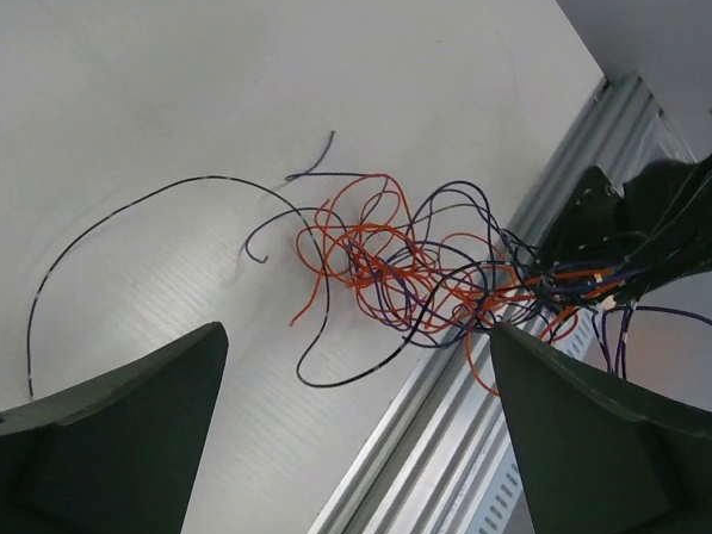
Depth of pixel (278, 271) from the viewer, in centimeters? About 35.4cm
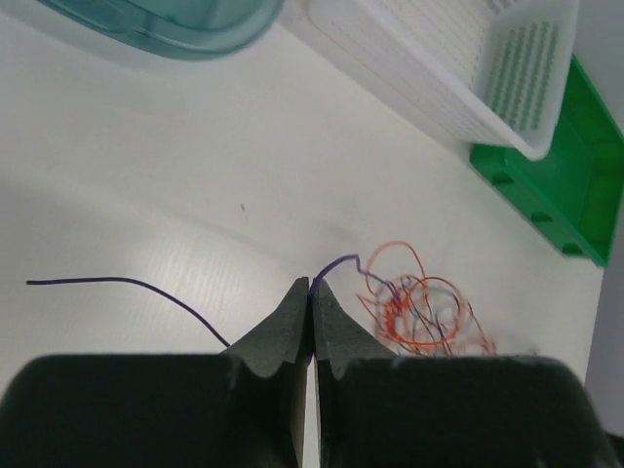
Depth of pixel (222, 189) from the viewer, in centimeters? About 35.4cm
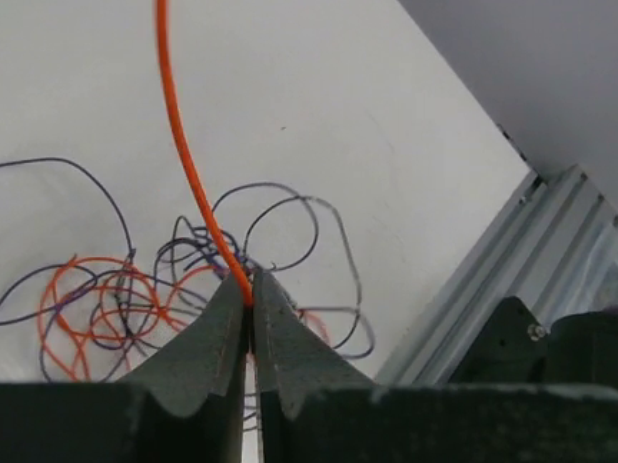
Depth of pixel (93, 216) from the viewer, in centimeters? About 33.5cm
